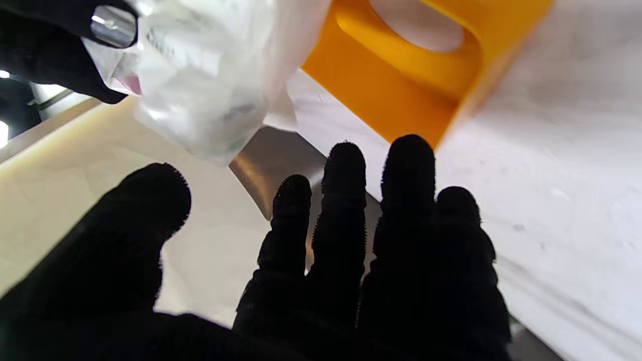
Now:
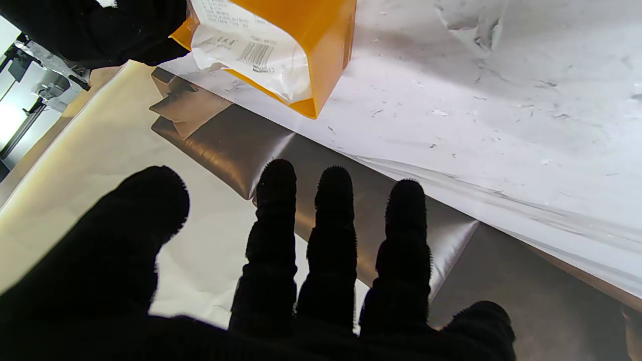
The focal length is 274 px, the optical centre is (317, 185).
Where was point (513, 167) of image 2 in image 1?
[628, 283]
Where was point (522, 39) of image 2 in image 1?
out of view
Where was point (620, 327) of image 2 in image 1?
out of view
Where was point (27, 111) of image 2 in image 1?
hidden
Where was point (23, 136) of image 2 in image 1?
[68, 96]
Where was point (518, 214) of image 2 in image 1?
[592, 337]
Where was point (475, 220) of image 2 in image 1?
[521, 326]
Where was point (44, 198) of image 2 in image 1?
[65, 155]
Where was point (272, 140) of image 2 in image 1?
[311, 169]
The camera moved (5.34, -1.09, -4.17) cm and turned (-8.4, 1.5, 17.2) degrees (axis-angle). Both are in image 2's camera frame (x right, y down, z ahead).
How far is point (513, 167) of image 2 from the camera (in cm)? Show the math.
In image 1: (628, 283)
Lens distortion: too large to triangulate
Depth by eye ≈ 24.8 cm
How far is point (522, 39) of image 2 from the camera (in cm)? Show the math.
In image 1: out of view, so can't triangulate
Depth by eye ≈ 13.8 cm
